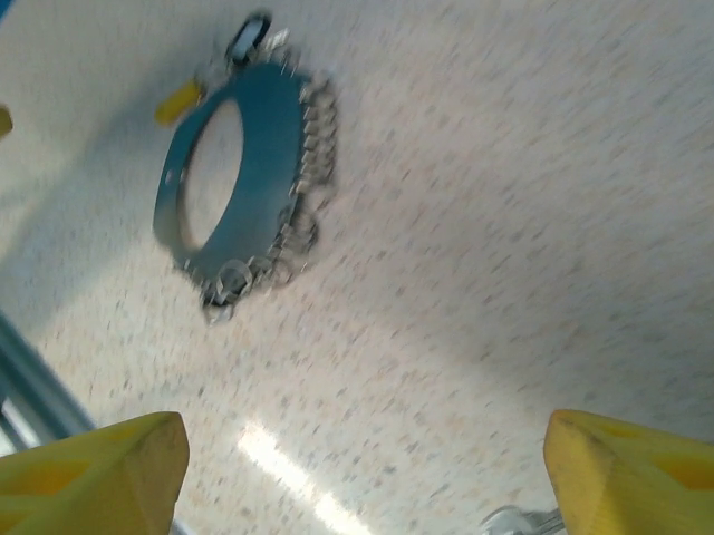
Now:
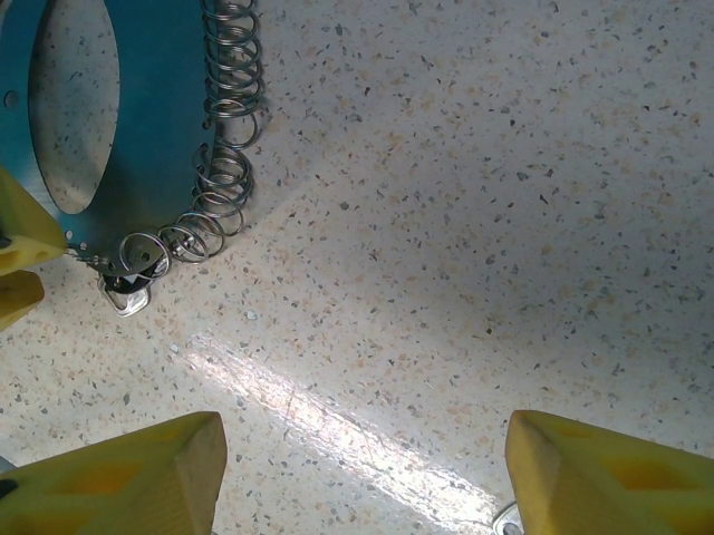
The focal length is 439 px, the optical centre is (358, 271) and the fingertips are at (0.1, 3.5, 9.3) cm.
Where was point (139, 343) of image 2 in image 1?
[218, 349]
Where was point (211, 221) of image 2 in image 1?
[285, 258]
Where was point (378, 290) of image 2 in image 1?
[400, 318]
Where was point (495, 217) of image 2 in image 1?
[492, 268]
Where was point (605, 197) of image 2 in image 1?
[581, 255]
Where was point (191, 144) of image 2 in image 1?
[279, 205]
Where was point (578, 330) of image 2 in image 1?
[557, 360]
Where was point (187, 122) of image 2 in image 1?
[279, 190]
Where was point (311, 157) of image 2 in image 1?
[362, 219]
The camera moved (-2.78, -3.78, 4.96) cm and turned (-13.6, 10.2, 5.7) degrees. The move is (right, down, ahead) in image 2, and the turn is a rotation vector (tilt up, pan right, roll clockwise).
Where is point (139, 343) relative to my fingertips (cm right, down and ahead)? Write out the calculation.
In image 1: (218, 349)
Lens distortion: small
Corrected for the turn = (218, 349) rotated by (13.6, -10.2, -5.7) degrees = (133, 264)
Shift in y = 264 − 343 = -79 px
Pixels from centre = 264 − 271 = -7 px
Depth = (focal length × move down − pixels from centre × move ahead) ÷ shift = (439 × (-3.78) − (-7) × 4.96) ÷ (-79) = (-1659.42 − (-34.72)) ÷ (-79) = -1624.7 ÷ (-79) = 20.6 cm
Right of the camera = (x − centre x) × depth ÷ focal length = (139 − 358) × 20.6 ÷ 439 = -10.3 cm
Down from the camera = (y − centre y) × depth ÷ focal length = (343 − 271) × 20.6 ÷ 439 = 3.4 cm
From the fingertips = (right, down, depth) − fingertips = (-10.3, 3.4, 20.6) − (0.1, 3.5, 9.3) = (-10.4, -0.1, 11.3) cm
Would closing now pinch that exact spot? no
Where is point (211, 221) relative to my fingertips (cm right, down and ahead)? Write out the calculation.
In image 1: (285, 258)
Lens distortion: small
Corrected for the turn = (285, 258) rotated by (13.6, -10.2, -5.7) degrees = (190, 160)
Shift in y = 160 − 221 = -61 px
Pixels from centre = 160 − 271 = -111 px
Depth = (focal length × move down − pixels from centre × move ahead) ÷ shift = (439 × (-3.78) − (-111) × 4.96) ÷ (-61) = (-1659.42 − (-550.56)) ÷ (-61) = -1108.86 ÷ (-61) = 18.2 cm
Right of the camera = (x − centre x) × depth ÷ focal length = (211 − 358) × 18.2 ÷ 439 = -6.1 cm
Down from the camera = (y − centre y) × depth ÷ focal length = (221 − 271) × 18.2 ÷ 439 = -2.1 cm
From the fingertips = (right, down, depth) − fingertips = (-6.1, -2.1, 18.2) − (0.1, 3.5, 9.3) = (-6.2, -5.6, 8.9) cm
Would closing now pinch that exact spot? no
